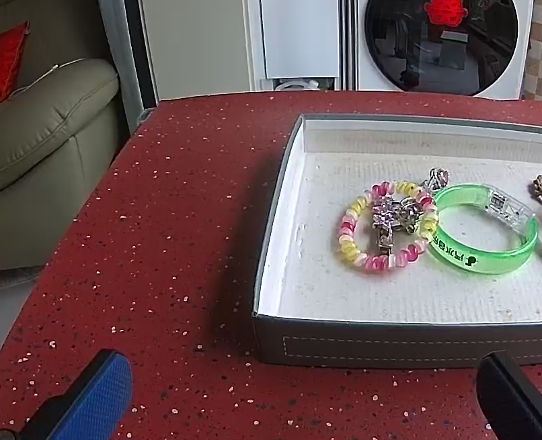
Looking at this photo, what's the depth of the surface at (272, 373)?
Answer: ~18.8 centimeters
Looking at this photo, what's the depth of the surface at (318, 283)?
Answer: ~22.9 centimeters
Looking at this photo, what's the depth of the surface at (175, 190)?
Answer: ~33.0 centimeters
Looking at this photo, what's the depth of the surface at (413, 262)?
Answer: ~23.2 centimeters
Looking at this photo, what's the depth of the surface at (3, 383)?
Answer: ~19.1 centimeters
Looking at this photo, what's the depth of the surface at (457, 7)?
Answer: ~103.4 centimeters
